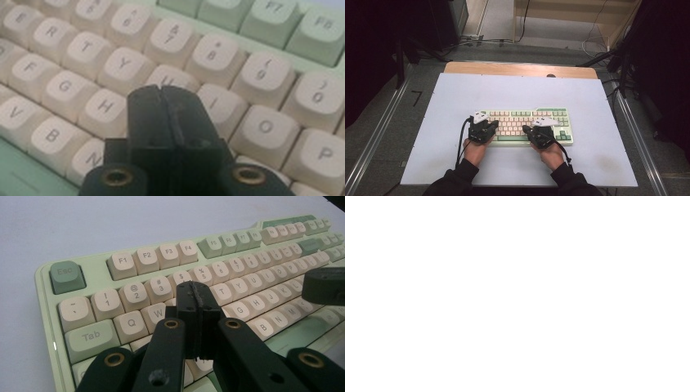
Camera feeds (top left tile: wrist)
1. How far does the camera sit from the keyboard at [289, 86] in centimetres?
13.5
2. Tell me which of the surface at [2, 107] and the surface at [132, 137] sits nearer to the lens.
surface at [132, 137]
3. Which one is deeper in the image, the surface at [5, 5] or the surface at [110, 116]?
surface at [5, 5]
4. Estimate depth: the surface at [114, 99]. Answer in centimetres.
13.7
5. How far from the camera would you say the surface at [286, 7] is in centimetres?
14.7
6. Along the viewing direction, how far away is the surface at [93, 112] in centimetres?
13.3
